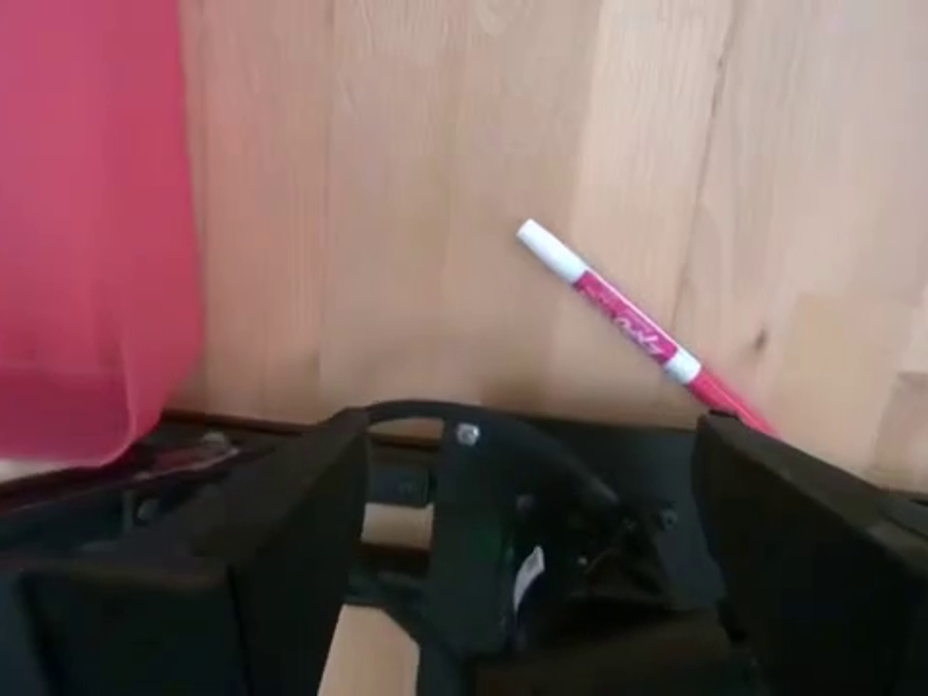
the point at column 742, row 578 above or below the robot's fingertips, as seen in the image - Below.
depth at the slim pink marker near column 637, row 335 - 23.2 centimeters.
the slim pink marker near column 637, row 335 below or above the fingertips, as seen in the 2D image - Above.
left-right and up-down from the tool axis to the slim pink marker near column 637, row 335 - 5.1 centimeters to the right, 2.2 centimeters down.
